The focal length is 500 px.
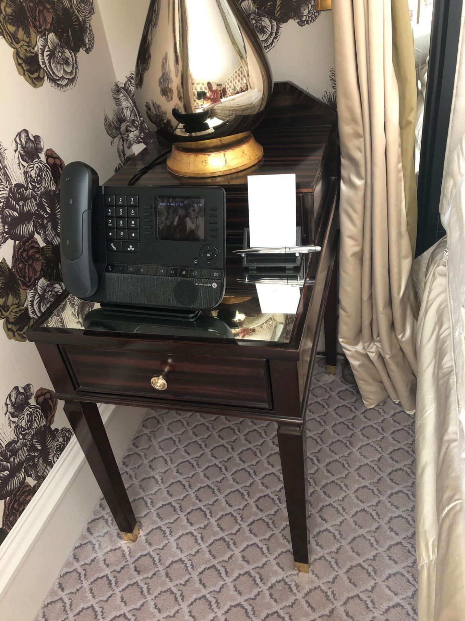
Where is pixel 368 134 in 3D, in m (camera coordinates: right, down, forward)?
(0.29, -0.37, 1.06)

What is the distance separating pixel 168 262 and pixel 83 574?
807mm

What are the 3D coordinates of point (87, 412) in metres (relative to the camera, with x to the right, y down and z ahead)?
(-0.29, 0.20, 1.00)

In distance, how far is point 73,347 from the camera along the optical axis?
2.88ft

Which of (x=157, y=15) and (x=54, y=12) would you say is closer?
(x=157, y=15)

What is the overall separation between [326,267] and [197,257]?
1.32 ft

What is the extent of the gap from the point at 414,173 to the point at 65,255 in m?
0.79

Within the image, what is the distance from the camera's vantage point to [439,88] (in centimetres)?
110

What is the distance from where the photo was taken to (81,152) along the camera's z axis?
122 cm

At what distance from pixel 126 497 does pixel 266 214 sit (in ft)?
2.40

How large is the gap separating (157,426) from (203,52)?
3.47 feet

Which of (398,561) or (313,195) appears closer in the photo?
(313,195)

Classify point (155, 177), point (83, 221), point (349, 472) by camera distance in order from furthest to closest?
1. point (349, 472)
2. point (155, 177)
3. point (83, 221)

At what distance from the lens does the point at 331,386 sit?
60.9 inches

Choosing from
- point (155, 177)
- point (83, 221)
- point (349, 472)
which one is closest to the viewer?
point (83, 221)

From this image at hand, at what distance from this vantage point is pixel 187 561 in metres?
1.16

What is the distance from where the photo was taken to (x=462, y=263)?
0.87 meters

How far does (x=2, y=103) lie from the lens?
97 cm

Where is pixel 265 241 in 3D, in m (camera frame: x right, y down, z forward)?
(0.06, -0.12, 0.91)

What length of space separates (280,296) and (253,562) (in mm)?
657

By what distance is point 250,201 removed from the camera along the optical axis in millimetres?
889

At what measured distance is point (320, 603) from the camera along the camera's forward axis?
1.05m

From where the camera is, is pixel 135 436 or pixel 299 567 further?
pixel 135 436
